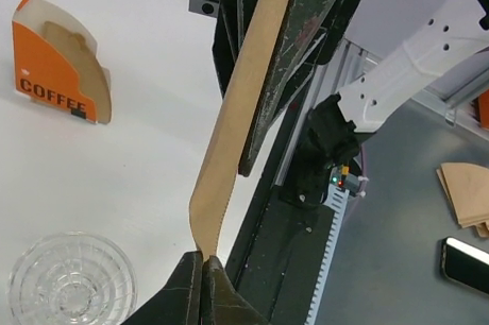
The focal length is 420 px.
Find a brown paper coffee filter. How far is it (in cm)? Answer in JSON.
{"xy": [209, 199], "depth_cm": 15.0}
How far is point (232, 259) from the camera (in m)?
0.624
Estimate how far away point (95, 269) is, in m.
0.391
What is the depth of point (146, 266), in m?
0.585
